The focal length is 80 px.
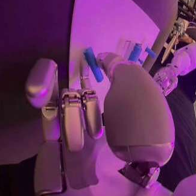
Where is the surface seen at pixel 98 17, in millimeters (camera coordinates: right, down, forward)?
(-1, -90, 90)

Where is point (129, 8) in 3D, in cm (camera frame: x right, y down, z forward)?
(5.7, -13.1, 10.3)

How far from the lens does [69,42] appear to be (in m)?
0.09

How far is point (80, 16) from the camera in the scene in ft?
0.25

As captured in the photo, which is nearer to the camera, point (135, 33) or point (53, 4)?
point (53, 4)

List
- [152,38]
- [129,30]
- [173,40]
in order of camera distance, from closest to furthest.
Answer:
[129,30]
[152,38]
[173,40]

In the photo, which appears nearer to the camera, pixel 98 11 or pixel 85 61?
pixel 98 11

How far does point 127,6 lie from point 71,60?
12.6 cm

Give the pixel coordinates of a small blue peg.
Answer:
(93, 64)

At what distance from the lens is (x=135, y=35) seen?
0.17m

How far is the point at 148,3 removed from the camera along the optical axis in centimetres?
11.5

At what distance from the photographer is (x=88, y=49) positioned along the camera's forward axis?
11.5cm

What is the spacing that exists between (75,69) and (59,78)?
0.03 metres

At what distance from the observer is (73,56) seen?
11.2 cm

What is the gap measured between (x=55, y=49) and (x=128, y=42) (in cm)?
14.9

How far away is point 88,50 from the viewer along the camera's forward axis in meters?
0.11

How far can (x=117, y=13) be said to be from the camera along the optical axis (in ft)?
0.33

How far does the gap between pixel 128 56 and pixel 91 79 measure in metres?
0.10
